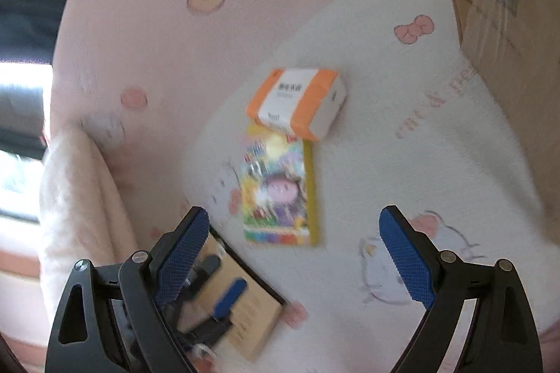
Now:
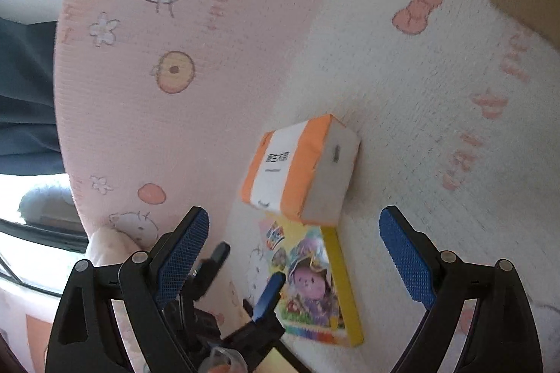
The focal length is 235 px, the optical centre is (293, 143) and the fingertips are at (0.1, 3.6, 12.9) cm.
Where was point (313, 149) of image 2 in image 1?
[322, 89]
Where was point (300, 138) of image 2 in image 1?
[312, 79]
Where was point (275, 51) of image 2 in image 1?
[296, 9]
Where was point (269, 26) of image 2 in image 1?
out of view
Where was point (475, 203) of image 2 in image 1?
[412, 149]
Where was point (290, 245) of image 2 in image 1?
[271, 158]
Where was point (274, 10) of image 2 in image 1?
out of view
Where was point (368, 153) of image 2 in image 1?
[350, 103]
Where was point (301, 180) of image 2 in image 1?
[310, 106]
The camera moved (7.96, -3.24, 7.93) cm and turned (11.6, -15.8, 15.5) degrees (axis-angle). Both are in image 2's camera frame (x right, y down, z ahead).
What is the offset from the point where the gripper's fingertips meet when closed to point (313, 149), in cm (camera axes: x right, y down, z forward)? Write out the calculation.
Same point in image 1: (322, 89)
Lens distortion: small
Without the rotation = (322, 89) rotated by (-11.6, 15.8, -15.5) degrees = (379, 120)
Parallax in x = 379 - 313 = 66 px
Pixels from centre = 379 - 293 = 86 px
Depth = (focal length * move right - pixels from centre * move ahead) / parallax = (235 * 7.96 - 86 * 7.93) / 66 = (1870.6 - 681.98) / 66 = 1188.62 / 66 = 18.0 cm
Right of the camera = (x - centre x) * depth / focal length = (313 - 293) * 18.0 / 235 = 1.5 cm
Down from the camera = (y - centre y) * depth / focal length = (149 - 143) * 18.0 / 235 = 0.5 cm
From the fingertips = (right, down, depth) - fingertips = (1.5, 0.5, 18.0) - (0.1, 3.6, 12.9) = (1.4, -3.1, 5.1) cm
Between the fingers? no
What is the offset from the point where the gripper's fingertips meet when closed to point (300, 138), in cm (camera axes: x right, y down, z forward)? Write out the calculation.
Same point in image 1: (312, 79)
Lens distortion: small
Without the rotation = (312, 79) rotated by (-11.6, 15.8, -15.5) degrees = (366, 114)
Parallax in x = 366 - 300 = 66 px
Pixels from centre = 366 - 293 = 73 px
Depth = (focal length * move right - pixels from centre * move ahead) / parallax = (235 * 7.96 - 73 * 7.93) / 66 = (1870.6 - 578.89) / 66 = 1291.71 / 66 = 19.6 cm
Right of the camera = (x - centre x) * depth / focal length = (300 - 293) * 19.6 / 235 = 0.6 cm
Down from the camera = (y - centre y) * depth / focal length = (138 - 143) * 19.6 / 235 = -0.4 cm
From the fingertips = (right, down, depth) - fingertips = (0.6, -0.4, 19.6) - (0.1, 3.6, 12.9) = (0.5, -4.0, 6.7) cm
Between the fingers? no
